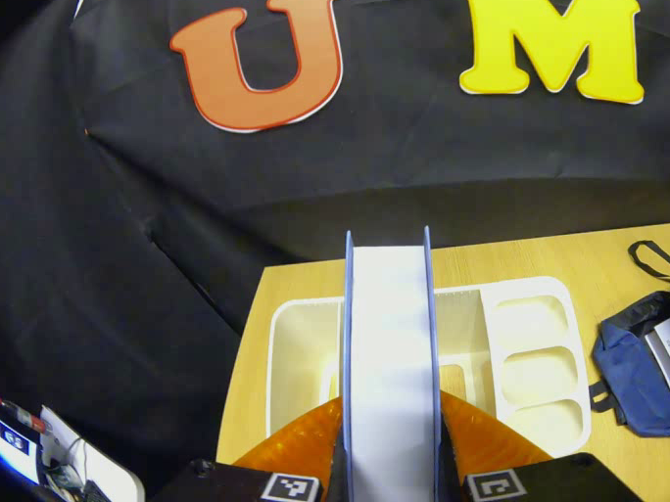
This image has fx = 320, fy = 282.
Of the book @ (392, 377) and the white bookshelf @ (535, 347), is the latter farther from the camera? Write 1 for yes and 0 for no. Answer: 1
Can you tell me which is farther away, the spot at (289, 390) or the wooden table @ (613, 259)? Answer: The wooden table @ (613, 259), it's more distant.
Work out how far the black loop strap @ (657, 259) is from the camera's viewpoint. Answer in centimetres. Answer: Looks like 38.8 centimetres.
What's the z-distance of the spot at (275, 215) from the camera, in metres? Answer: The depth is 0.573 metres.
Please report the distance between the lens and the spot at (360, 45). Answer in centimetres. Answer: Depth: 34.3 centimetres.
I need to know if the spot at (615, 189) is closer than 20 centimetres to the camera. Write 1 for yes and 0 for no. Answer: 0
